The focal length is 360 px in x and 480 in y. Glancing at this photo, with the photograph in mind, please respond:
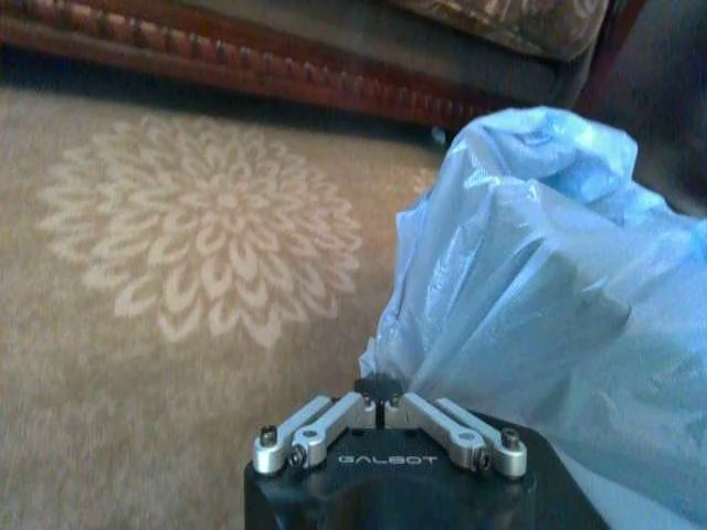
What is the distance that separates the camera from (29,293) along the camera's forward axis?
35.8 cm

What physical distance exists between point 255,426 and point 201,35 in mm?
475

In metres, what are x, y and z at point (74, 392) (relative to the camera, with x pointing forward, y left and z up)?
(0.316, 0.251, -0.082)

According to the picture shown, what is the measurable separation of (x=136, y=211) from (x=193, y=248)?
0.089 metres

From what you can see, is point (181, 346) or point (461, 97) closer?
point (181, 346)

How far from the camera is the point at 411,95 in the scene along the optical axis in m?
0.824

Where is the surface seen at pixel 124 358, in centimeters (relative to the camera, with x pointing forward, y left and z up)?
(34.9, 22.9, -6.5)

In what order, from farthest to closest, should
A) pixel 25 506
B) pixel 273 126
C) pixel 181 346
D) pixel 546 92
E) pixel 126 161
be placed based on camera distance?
pixel 546 92 > pixel 273 126 > pixel 126 161 > pixel 181 346 > pixel 25 506

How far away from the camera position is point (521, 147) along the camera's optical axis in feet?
0.829

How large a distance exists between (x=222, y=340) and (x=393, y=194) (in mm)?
467

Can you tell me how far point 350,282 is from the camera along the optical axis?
0.539 m

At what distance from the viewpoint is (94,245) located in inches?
16.46

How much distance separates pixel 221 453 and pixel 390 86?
65.0 cm

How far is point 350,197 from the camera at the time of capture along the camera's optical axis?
69.4 cm

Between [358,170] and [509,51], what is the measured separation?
18.53 inches

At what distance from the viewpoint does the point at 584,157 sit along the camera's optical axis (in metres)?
0.261

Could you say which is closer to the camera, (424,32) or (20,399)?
(20,399)

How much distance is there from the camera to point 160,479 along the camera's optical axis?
29.6cm

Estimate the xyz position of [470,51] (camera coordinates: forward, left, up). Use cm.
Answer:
(84.5, -26.2, 38.5)

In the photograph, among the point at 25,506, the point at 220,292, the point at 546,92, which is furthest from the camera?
the point at 546,92

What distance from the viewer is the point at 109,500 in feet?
0.907

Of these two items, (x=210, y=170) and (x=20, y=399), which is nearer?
(x=20, y=399)

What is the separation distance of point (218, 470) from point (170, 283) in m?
0.188
